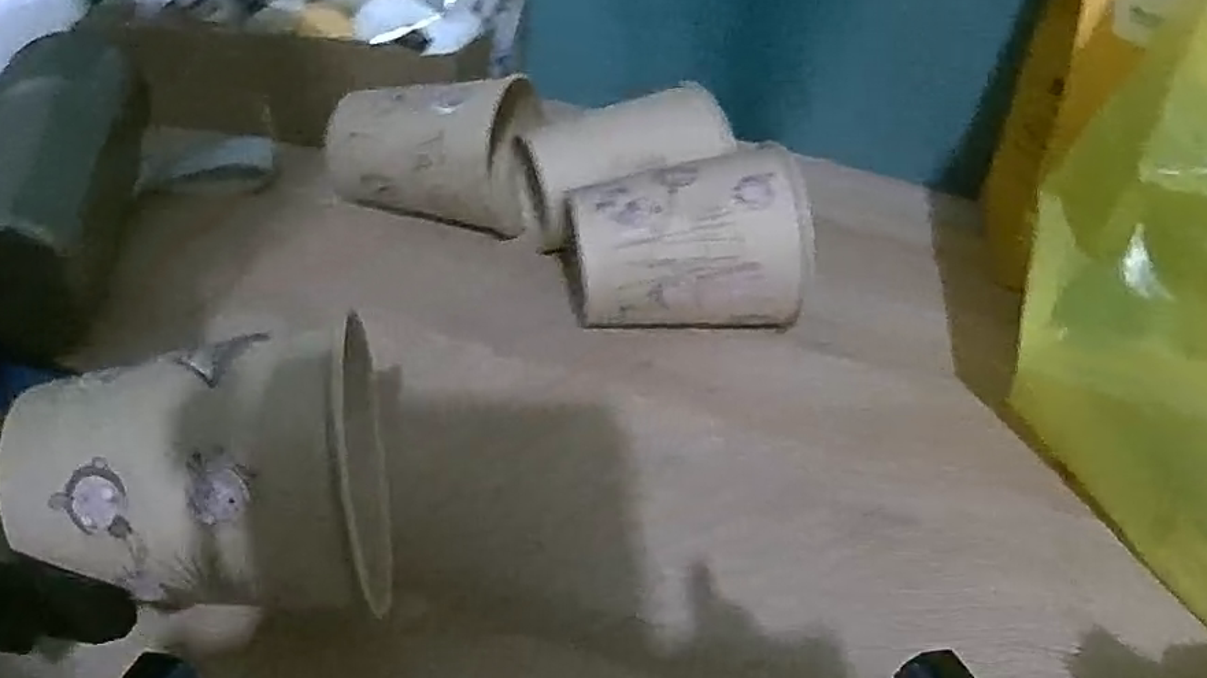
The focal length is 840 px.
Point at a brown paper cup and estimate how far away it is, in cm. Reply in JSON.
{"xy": [706, 243], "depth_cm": 28.9}
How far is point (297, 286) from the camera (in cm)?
33.8
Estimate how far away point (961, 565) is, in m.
0.250
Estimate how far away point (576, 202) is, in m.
0.299
